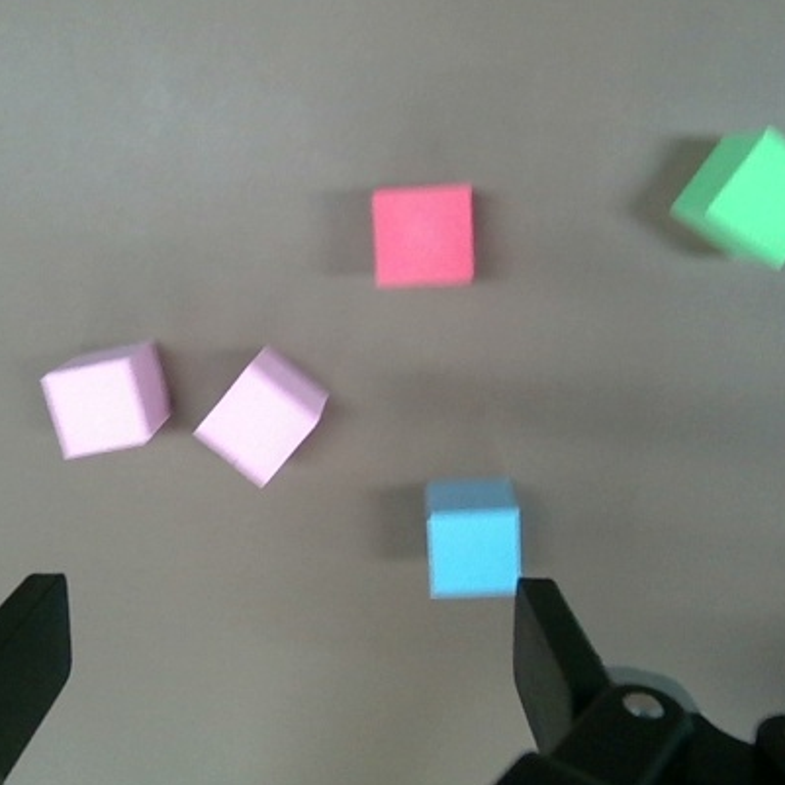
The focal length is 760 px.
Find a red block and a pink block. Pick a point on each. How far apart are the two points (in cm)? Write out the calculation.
Red block: pixel (421, 224), depth ~ 48.2 cm
Pink block: pixel (269, 410), depth ~ 51.0 cm
Gap in the image plane ~ 15.6 cm
Depth gap = 51.0 - 48.2 = 2.8 cm
Straight-line distance = sqrt(gap in the image plane**2 + depth gap**2) = sqrt(15.6**2 + 2.8**2) = 15.8 cm
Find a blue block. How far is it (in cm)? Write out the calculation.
Position in the image: (474, 513)
Edge pixels: (472, 481), (476, 596)
Span in pixels = sqrt((476 - 472)**2 + (596 - 481)**2) = 115 px
Actual span ~ 8.1 cm
Depth = focal length * actual span / span in pixels = 760 * 8.1 / 115 = 53.5 cm
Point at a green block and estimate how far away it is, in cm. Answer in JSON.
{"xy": [760, 190], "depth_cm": 46.2}
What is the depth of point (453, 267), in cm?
48.7
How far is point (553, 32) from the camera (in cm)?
50.9
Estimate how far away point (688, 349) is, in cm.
54.6
